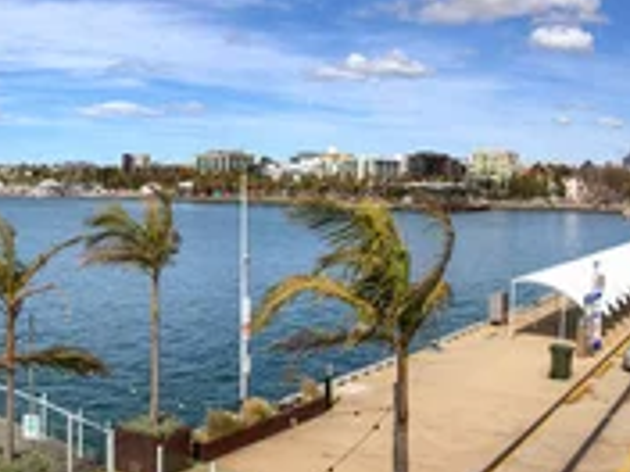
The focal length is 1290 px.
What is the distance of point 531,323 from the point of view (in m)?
42.4

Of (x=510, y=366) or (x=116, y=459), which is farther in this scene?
(x=510, y=366)

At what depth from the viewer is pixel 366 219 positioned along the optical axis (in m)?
13.9

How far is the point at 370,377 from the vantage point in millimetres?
30561

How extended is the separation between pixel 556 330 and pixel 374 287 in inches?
1059

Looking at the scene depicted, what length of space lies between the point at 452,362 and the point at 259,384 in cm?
851

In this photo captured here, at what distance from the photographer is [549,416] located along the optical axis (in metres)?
25.7

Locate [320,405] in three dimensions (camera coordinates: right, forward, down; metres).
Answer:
(0.14, 25.63, 3.35)

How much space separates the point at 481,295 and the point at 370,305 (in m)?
61.6

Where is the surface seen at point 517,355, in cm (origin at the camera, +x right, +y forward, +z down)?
(547, 3455, 324)

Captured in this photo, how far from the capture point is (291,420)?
79.6 ft

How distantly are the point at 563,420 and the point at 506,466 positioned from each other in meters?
4.54

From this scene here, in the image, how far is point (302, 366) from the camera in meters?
42.2

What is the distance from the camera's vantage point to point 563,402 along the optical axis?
27.4 metres

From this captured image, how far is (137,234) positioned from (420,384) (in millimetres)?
8937

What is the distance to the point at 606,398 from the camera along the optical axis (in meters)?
27.8

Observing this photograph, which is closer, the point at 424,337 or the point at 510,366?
the point at 510,366

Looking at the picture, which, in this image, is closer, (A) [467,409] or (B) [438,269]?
(B) [438,269]

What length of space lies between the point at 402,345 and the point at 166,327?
4241 cm

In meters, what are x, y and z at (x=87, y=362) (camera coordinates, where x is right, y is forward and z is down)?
(-1.63, 9.62, 0.92)

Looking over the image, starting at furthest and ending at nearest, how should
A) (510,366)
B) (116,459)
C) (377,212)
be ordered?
1. (510,366)
2. (116,459)
3. (377,212)

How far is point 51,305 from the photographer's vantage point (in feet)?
211

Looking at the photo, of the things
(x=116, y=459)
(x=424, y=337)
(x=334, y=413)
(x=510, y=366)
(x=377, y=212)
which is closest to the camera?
(x=377, y=212)
